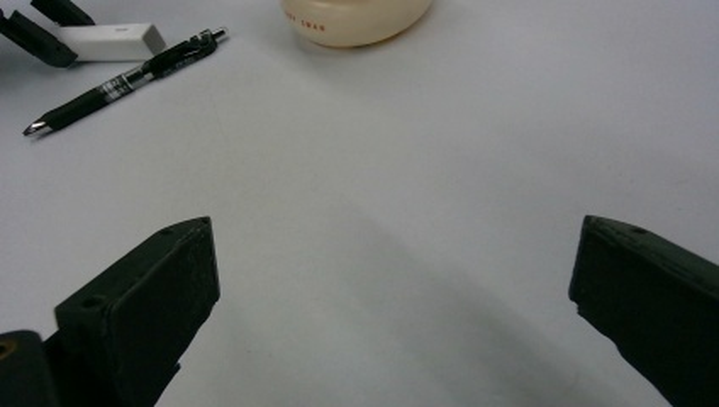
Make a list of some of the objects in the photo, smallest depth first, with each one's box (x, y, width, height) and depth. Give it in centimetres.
- black plastic part: [56, 219, 163, 188]; 7.2 cm
- black plastic part: [570, 217, 149, 190]; 8.1 cm
- black pen: [24, 27, 203, 109]; 25.5 cm

